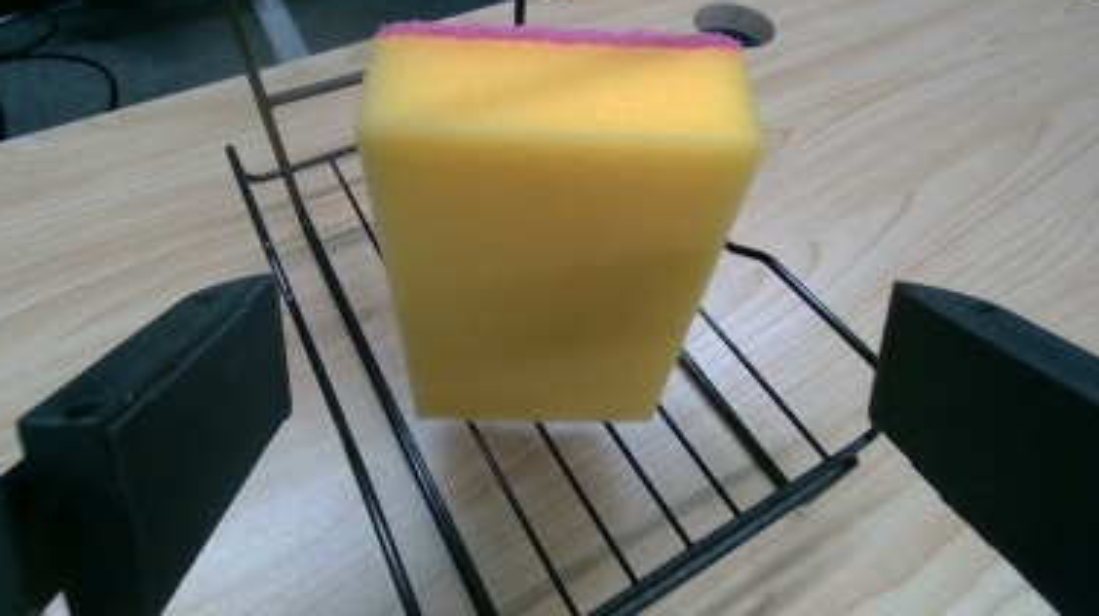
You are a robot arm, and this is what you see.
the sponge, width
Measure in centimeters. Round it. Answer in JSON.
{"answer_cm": 7}
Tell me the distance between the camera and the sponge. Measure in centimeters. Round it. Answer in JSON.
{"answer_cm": 12}
